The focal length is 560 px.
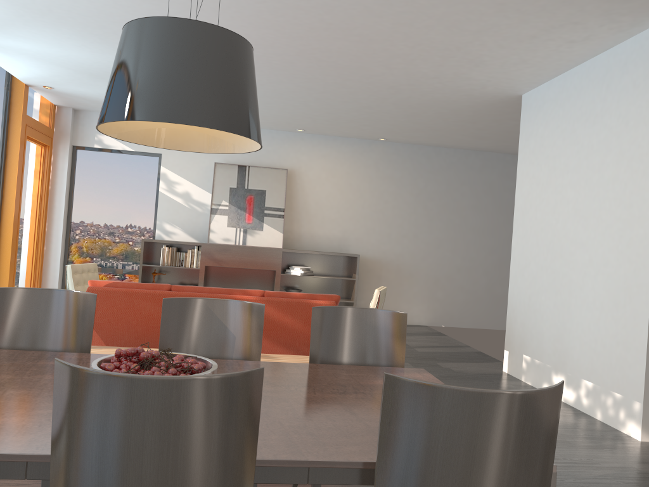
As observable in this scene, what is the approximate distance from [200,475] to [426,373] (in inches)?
60.9

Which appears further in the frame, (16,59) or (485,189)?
(485,189)

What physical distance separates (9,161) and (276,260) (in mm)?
3958

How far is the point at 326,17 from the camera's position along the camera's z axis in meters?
4.65

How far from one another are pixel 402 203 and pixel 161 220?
13.4ft

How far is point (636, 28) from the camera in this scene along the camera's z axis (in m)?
4.40

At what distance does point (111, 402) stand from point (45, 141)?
8456 millimetres

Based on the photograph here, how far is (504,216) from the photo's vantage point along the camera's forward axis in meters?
10.1

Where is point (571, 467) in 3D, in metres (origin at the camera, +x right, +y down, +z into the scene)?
(1.54, 1.43, 3.52)

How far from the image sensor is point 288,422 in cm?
174

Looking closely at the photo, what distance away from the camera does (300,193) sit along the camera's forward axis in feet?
31.3

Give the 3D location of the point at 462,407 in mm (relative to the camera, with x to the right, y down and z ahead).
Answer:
(315, 384, 1280)

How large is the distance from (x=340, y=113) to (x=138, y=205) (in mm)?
3751

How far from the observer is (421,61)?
5.55m

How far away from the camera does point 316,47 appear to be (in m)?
5.38

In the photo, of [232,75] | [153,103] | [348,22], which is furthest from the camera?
[348,22]

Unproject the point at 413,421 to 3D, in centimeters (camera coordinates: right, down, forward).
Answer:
(21, 43, 132)

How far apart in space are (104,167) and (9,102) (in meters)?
1.88

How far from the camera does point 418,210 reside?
9.84 m

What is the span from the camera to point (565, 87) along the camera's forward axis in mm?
5520

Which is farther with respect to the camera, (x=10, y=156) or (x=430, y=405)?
(x=10, y=156)

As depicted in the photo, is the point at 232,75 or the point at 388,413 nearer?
the point at 388,413

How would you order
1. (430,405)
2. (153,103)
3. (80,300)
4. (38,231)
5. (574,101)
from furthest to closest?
(38,231)
(574,101)
(80,300)
(153,103)
(430,405)
